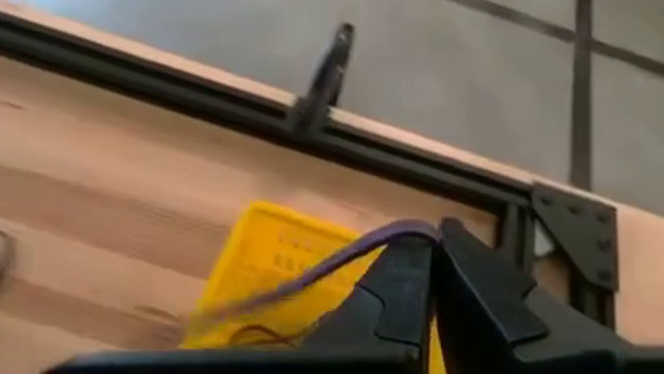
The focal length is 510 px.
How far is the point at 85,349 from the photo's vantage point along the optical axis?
271 millimetres

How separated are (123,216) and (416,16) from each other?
5.102 ft

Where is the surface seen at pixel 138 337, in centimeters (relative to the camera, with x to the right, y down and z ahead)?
(-9.7, 7.6, 27.7)

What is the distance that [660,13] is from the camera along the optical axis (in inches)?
76.71

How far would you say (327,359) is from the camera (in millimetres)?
36

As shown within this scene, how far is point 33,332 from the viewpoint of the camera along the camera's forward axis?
0.272 meters

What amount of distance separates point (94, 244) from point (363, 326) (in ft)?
0.880

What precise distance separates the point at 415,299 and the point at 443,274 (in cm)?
1.7

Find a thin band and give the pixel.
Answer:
[347, 252]

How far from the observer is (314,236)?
0.261 metres

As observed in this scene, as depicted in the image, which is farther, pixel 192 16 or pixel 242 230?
pixel 192 16

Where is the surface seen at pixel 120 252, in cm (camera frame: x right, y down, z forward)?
(-11.4, 3.5, 29.5)

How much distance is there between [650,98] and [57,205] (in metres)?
1.930

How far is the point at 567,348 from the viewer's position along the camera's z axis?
0.055m

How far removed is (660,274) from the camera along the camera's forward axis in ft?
1.081

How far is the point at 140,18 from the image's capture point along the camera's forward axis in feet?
4.885

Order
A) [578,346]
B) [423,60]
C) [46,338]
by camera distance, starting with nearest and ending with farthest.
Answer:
[578,346]
[46,338]
[423,60]

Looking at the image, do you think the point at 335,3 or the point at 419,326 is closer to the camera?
the point at 419,326
